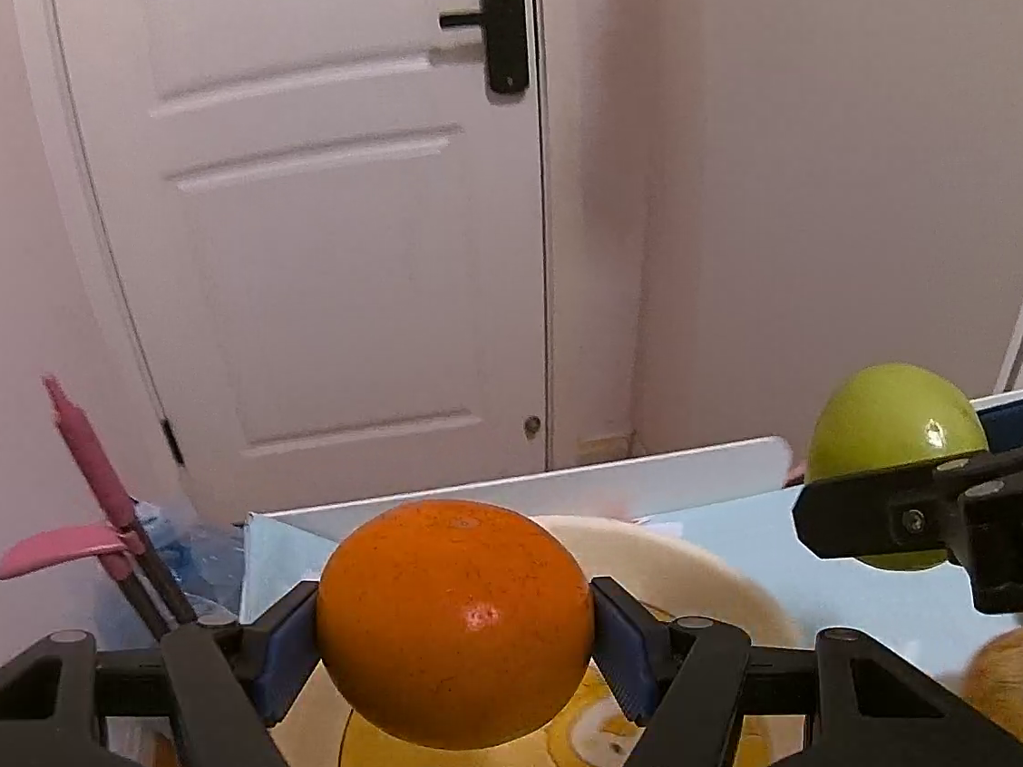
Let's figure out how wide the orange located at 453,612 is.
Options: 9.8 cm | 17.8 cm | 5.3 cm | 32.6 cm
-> 5.3 cm
